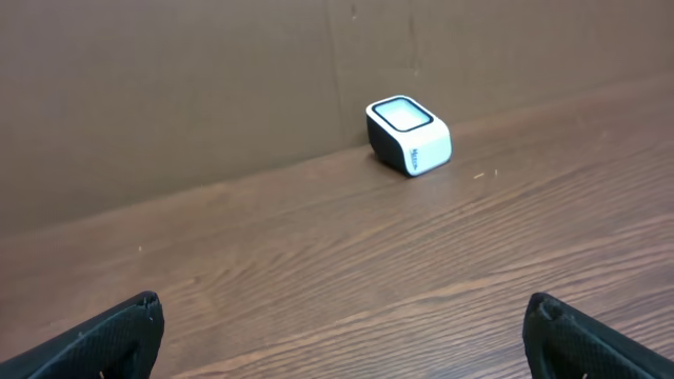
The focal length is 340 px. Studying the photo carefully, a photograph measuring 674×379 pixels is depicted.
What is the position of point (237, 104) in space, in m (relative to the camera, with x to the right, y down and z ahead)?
(-0.167, -0.142, 0.565)

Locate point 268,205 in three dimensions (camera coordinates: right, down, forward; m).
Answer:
(-0.105, 0.023, 0.509)

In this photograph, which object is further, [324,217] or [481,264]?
[324,217]

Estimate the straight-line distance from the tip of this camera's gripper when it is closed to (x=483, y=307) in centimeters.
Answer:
24.5

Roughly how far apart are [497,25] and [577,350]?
679 millimetres

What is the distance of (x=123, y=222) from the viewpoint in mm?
538

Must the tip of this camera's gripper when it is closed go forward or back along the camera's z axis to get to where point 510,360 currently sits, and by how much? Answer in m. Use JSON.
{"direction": "forward", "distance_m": 0.155}

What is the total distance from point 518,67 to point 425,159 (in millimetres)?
332

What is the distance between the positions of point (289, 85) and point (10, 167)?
450 mm

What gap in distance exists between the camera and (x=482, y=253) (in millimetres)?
351

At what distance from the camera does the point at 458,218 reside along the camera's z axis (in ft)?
1.338

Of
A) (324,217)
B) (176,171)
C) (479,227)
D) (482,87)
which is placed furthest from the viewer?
(482,87)

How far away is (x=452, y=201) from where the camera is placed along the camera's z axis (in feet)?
1.446

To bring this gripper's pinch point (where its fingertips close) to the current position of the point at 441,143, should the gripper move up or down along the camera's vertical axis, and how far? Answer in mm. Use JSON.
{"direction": "up", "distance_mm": 104}

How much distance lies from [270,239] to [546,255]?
1.010 ft

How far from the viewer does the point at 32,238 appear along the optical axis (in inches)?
21.42

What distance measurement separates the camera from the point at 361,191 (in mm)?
501

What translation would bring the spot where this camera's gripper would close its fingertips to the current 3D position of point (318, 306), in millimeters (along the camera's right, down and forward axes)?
(-18, 77, 230)

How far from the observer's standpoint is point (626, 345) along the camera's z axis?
65mm

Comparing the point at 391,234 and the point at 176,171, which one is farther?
the point at 176,171

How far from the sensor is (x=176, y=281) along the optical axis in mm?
392

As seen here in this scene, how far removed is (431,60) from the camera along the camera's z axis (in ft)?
2.005

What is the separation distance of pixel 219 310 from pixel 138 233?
244 millimetres

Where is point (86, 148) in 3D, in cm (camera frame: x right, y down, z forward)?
(-40.1, -6.6, 53.9)

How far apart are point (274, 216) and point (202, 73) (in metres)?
0.256

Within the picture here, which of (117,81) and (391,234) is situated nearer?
(391,234)

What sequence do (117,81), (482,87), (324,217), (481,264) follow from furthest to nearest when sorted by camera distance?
(482,87) > (117,81) > (324,217) > (481,264)
